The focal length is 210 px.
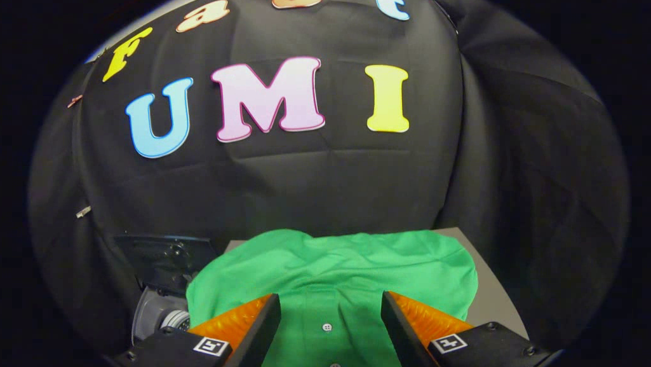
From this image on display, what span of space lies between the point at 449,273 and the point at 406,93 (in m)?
0.711

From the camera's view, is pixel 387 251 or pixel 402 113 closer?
pixel 387 251

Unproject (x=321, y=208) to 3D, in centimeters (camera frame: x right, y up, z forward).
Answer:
(-1.7, -10.6, 78.0)

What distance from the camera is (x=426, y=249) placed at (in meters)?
0.222

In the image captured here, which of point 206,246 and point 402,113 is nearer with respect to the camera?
point 206,246

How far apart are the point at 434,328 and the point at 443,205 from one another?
3.012 ft

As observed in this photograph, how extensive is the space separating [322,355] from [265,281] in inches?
4.34

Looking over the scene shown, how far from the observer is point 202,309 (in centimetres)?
15.6

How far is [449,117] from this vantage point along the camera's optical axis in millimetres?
686

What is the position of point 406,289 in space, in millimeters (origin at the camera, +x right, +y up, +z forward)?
(80, -117, 167)

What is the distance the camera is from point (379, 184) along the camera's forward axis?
2.560 ft

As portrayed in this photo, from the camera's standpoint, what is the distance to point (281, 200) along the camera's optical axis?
0.744 meters

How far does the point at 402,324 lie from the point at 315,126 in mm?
672

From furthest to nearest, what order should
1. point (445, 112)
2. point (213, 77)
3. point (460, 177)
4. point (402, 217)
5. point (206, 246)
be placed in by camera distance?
1. point (402, 217)
2. point (460, 177)
3. point (445, 112)
4. point (213, 77)
5. point (206, 246)

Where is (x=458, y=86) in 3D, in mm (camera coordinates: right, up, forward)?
(528, 480, 631)

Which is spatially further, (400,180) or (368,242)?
(400,180)

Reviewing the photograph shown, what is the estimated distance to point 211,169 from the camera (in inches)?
26.03

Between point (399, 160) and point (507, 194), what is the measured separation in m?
0.463

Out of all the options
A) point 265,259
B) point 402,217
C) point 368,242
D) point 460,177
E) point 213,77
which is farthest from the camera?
point 402,217

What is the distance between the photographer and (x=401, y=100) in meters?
0.671

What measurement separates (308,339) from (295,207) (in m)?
0.642

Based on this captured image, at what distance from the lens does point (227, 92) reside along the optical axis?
1.909 feet

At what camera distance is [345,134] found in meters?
0.698
